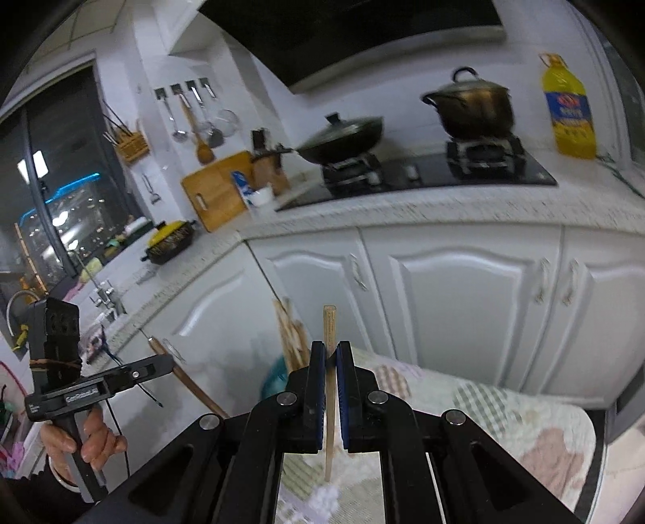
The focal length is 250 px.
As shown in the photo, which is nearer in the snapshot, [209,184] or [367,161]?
[367,161]

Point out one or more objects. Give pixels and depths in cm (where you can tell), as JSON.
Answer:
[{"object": "thin wooden stick", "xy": [329, 334]}, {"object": "cup", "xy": [278, 375], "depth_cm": 38.4}]

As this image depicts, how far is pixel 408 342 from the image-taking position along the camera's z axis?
70.9 cm

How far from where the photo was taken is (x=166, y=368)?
18.2 centimetres

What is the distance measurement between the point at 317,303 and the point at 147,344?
572 millimetres

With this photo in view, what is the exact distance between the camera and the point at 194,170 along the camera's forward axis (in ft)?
2.972

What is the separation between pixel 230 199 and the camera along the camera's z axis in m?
1.035

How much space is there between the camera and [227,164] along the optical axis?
1.001 m

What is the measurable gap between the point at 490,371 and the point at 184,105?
5.195ft

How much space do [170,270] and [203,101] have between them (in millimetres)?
846

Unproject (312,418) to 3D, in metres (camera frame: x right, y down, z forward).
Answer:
(-0.004, 0.044, 0.074)

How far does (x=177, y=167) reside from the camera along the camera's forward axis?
882 mm

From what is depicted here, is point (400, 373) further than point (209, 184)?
No

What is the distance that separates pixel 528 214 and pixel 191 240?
1156 millimetres

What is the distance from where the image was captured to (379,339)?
776mm

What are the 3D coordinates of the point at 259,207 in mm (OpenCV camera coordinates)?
(-278, -336, 999)

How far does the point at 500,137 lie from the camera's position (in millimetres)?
414
